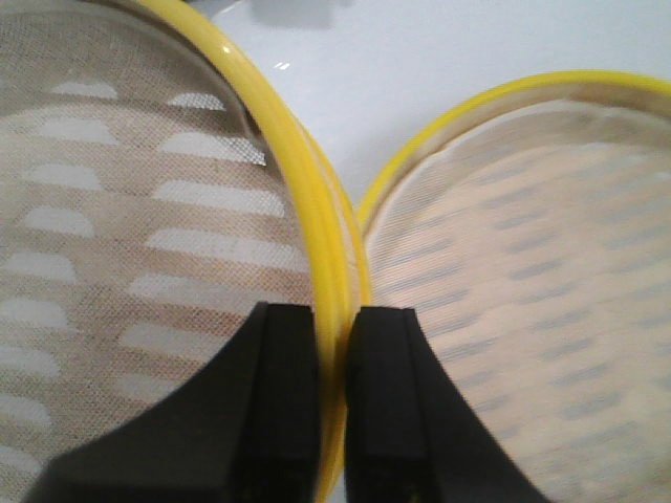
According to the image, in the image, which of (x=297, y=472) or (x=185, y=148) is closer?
(x=297, y=472)

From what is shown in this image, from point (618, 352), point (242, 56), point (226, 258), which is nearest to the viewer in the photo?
point (242, 56)

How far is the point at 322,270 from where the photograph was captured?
11.2cm

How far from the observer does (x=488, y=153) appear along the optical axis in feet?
0.917

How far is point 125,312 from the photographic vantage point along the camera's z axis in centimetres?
15.7

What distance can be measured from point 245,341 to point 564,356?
0.204 meters

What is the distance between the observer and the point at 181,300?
15.3cm

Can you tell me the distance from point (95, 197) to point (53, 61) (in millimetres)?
44

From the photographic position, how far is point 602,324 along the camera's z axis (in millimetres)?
253

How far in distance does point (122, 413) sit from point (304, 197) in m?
0.090

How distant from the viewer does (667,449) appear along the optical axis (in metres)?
0.236

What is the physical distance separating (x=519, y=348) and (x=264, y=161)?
170 mm

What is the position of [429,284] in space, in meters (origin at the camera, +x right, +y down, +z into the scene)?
(0.048, 0.029, 0.267)

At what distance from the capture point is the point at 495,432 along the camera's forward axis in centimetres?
24.5

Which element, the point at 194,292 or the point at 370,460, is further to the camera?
the point at 194,292

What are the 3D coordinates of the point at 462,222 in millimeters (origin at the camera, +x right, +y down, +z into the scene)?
(67, -3, 274)

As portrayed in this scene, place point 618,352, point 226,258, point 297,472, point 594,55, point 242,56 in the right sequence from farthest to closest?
1. point 594,55
2. point 618,352
3. point 226,258
4. point 242,56
5. point 297,472

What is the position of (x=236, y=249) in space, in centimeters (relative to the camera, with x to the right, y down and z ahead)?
(-2.9, 0.6, 15.1)

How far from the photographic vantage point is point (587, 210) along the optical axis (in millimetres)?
269

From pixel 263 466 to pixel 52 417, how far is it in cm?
11.4

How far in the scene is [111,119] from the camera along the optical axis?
0.164 metres

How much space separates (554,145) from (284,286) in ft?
0.655

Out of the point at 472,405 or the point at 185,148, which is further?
the point at 472,405
